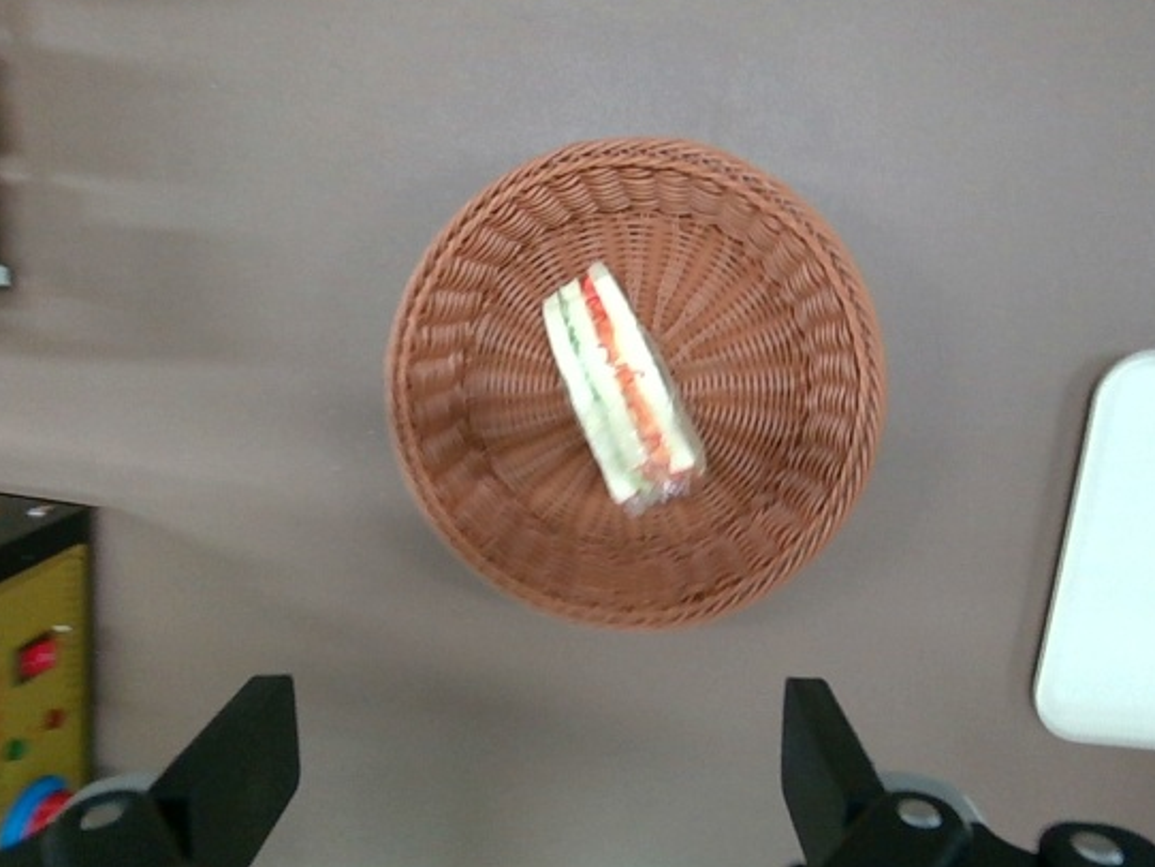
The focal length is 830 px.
teleop here, will the sandwich seen at column 620, row 387 fit between the pads at 90 mm open?
Yes
How far does the camera sit from the sandwich seen at column 620, row 387? A rough figure will do.
443 mm
I'm wondering whether the round reddish-brown basket seen at column 455, row 477 is less wide than 200 mm.
No
